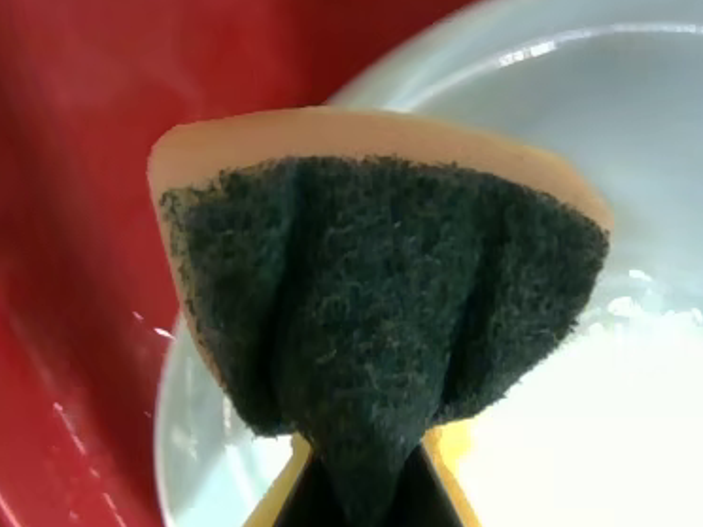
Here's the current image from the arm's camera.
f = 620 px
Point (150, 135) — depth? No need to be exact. 4 in.
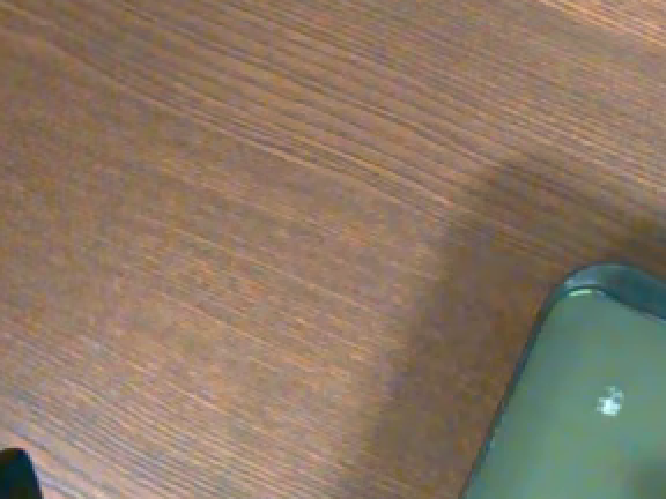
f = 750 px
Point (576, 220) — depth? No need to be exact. 12 in.
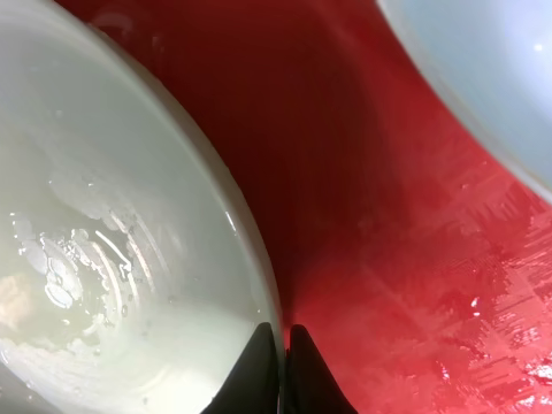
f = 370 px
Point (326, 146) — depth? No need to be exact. 3 in.
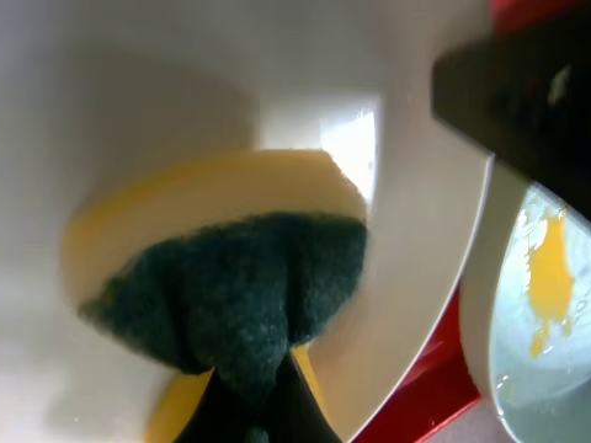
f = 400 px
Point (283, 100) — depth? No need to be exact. 4 in.
